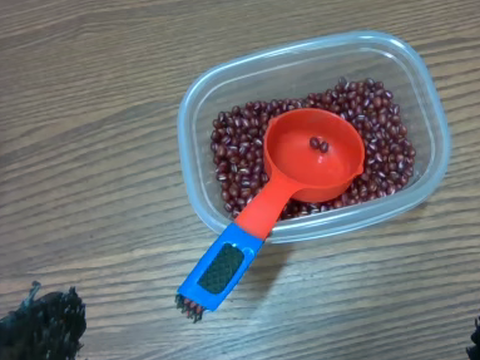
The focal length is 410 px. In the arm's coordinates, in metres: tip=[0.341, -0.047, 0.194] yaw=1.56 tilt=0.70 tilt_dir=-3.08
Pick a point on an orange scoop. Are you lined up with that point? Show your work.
Orange scoop: pixel (310, 173)
Where the gripper would land if it went straight down: (300, 290)
Offset right in the picture ≈ 0.007 m
Offset up in the picture ≈ 0.077 m
Picture right, in the arm's axes = (cos(yaw), sin(yaw)) = (cos(1.56), sin(1.56)) = (0.011, 1.000)
Picture up, in the arm's axes = (-sin(yaw), cos(yaw)) = (-1.000, 0.011)
Move = offset right · picture right + offset up · picture up = 0.007 · (0.011, 1.000) + 0.077 · (-1.000, 0.011) = (-0.077, 0.008) m
New position = tip + move = (0.341, -0.047) + (-0.077, 0.008) = (0.264, -0.039) m
Distance to move = √((-0.077)² + 0.008²) = 0.077 m
Lined up (within 0.02 m)? 0.077 ≥ 0.02, so no
